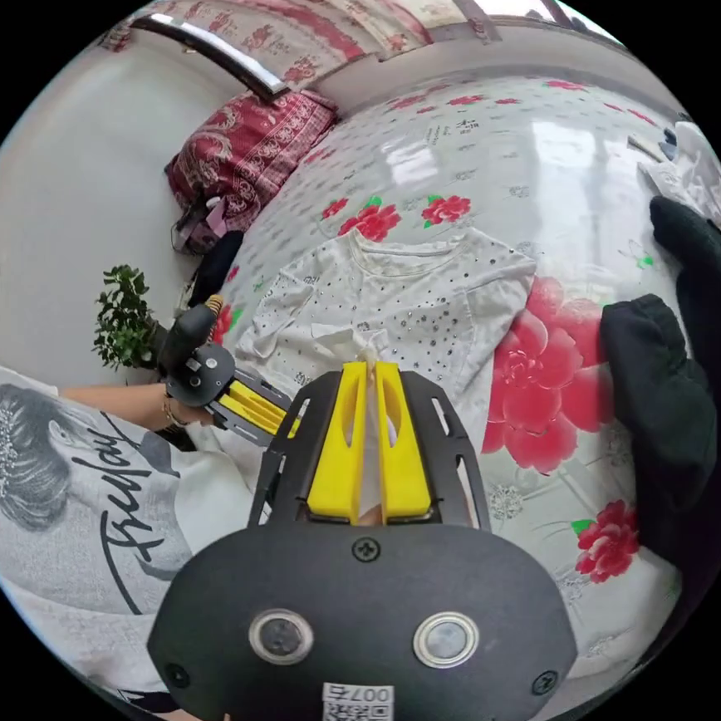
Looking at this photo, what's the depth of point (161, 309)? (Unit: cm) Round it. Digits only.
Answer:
96
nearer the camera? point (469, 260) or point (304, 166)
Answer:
point (469, 260)
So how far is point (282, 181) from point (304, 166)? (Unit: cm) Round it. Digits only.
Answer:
12
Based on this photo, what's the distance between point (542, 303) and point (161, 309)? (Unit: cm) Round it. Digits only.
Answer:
147
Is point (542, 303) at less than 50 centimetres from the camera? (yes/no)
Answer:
Yes
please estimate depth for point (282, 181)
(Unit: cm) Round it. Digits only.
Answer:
86
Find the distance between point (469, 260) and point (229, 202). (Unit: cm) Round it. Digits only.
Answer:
105
